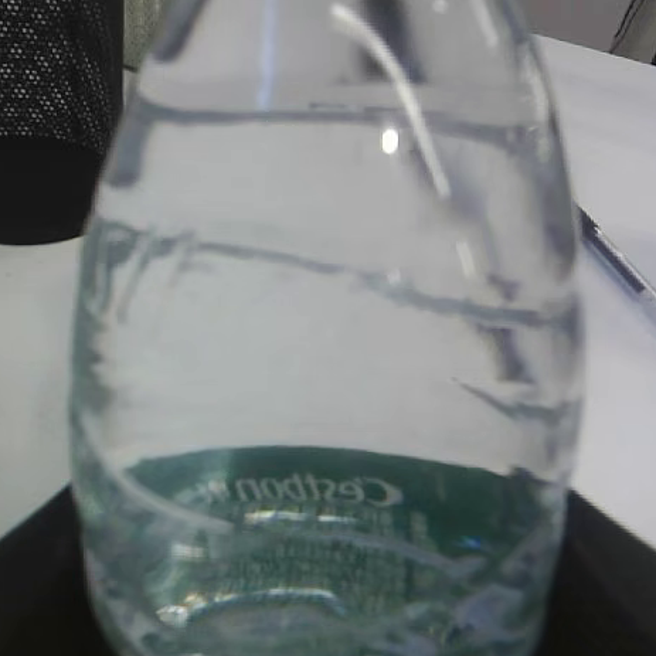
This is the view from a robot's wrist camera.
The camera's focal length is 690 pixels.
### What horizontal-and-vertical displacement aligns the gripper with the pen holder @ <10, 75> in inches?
3.9 left and 2.4 up

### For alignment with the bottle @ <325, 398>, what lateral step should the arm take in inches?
0.2 right

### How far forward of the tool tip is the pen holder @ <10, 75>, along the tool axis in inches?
5.5

